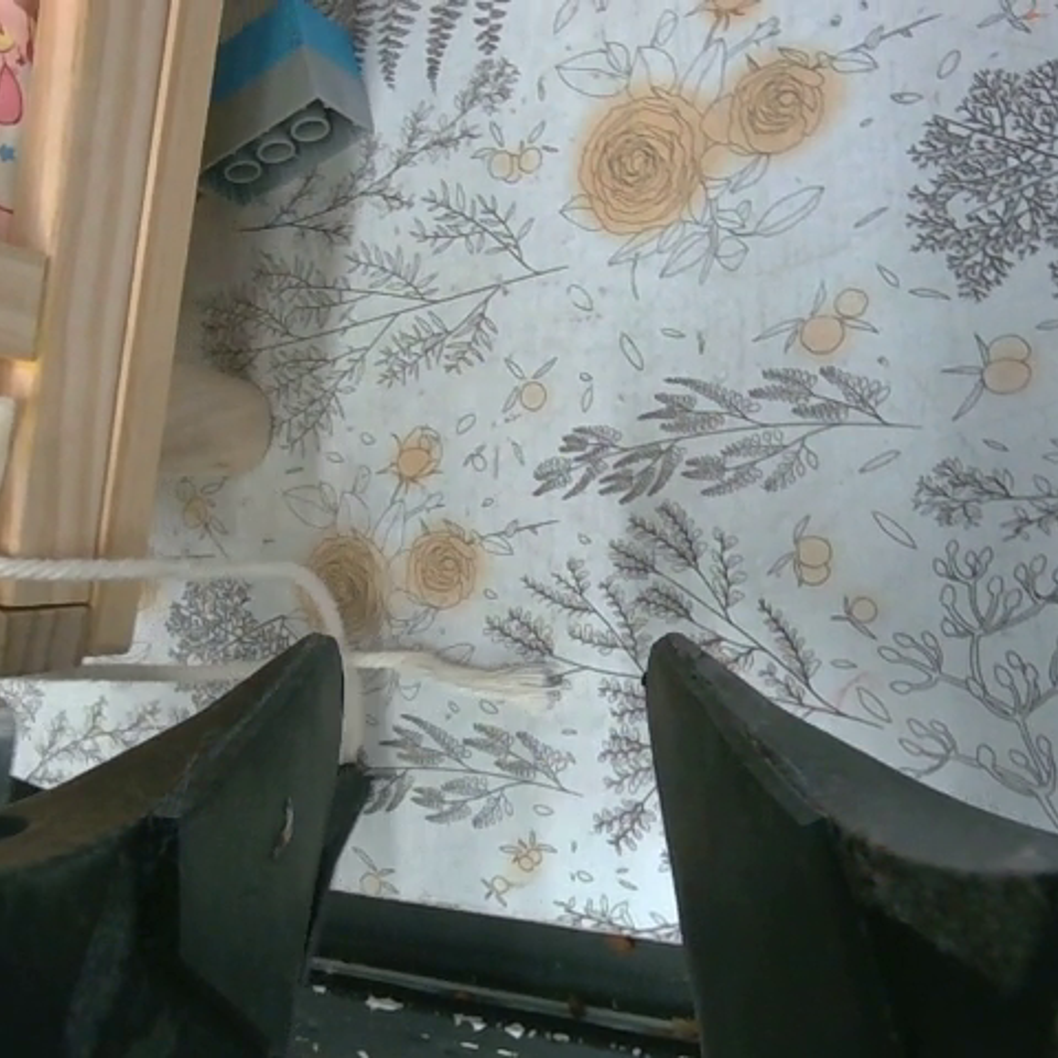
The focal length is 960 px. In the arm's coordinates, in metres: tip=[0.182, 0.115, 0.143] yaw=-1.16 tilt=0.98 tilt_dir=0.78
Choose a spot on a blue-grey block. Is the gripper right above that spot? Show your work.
Blue-grey block: at (292, 115)
Where the gripper would land: (732, 606)
Gap right in the image ≈ -0.140 m
Gap up in the image ≈ 0.165 m
Image right, in the arm's axes = (cos(yaw), sin(yaw)) = (cos(-1.16), sin(-1.16)) = (0.399, -0.917)
Image up, in the arm's axes = (-sin(yaw), cos(yaw)) = (0.917, 0.399)
Move = gap right · image right + gap up · image up = -0.140 · (0.399, -0.917) + 0.165 · (0.917, 0.399) = (0.095, 0.194) m
New position = tip + move = (0.182, 0.115) + (0.095, 0.194) = (0.277, 0.309) m
Distance to move = √(0.095² + 0.194²) = 0.216 m
Lined up (within 0.02 m)? 0.216 ≥ 0.02, so no
